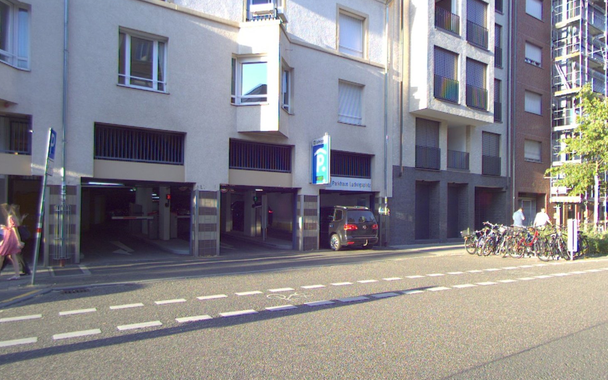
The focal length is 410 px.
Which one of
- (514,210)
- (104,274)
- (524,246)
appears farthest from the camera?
(514,210)

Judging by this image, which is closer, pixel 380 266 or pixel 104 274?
pixel 104 274

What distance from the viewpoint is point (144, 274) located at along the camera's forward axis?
9.59 m

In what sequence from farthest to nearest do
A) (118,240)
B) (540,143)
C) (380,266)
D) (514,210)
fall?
(540,143)
(514,210)
(118,240)
(380,266)

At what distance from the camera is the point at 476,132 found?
21526 mm

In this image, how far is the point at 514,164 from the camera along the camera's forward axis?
23.4m

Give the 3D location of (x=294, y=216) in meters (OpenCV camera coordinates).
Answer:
(-0.34, 0.98, 15.45)

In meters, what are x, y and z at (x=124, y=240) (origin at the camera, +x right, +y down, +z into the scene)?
(-7.39, 1.98, 17.01)

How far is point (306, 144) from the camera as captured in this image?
15473mm

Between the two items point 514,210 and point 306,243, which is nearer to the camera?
point 306,243

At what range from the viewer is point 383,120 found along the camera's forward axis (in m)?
17.6

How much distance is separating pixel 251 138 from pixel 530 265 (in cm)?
944

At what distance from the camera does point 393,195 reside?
18027 mm

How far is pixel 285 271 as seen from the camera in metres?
10.0

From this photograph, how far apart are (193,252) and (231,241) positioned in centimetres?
422

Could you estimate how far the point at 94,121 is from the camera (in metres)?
13.1

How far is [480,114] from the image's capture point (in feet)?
65.8

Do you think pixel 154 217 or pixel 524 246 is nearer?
pixel 524 246

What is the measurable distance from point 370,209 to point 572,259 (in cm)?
768

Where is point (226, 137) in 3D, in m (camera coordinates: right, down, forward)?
(-2.56, -1.65, 13.71)

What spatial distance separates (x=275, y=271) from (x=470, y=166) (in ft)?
48.5

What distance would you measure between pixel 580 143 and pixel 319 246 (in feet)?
37.1

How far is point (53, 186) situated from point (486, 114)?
60.7ft
